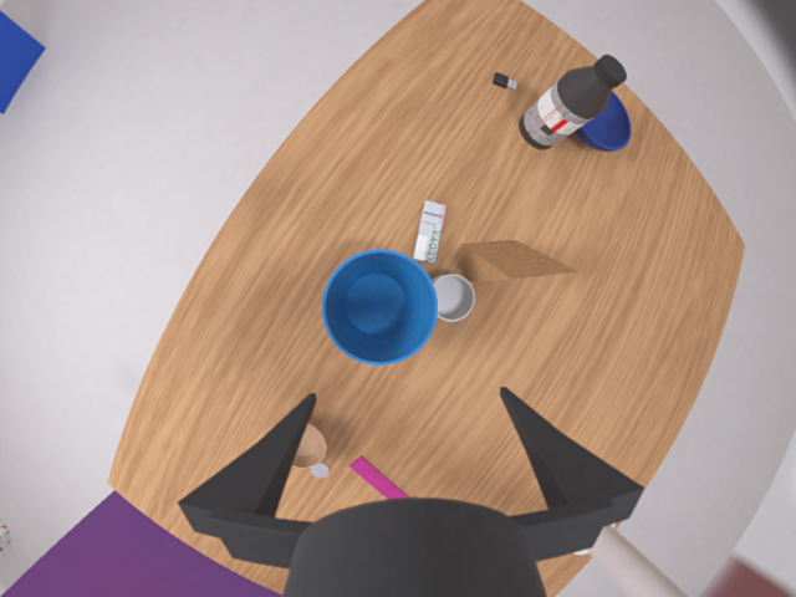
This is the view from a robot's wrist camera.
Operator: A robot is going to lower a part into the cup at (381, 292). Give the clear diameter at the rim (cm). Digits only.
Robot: 9
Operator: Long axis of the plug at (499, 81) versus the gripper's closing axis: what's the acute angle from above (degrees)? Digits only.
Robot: 17
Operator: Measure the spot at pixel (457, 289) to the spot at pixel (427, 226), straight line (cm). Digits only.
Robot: 7
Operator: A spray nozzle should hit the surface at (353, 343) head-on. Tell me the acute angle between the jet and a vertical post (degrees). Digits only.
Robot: 79
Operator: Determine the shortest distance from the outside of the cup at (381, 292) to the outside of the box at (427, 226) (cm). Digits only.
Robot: 2
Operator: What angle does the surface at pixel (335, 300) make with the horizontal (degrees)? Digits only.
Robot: 78
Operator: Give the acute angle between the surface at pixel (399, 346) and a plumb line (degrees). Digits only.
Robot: 10
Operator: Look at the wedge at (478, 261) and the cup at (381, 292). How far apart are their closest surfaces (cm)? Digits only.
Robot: 5
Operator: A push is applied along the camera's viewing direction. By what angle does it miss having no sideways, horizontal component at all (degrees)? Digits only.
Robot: 7
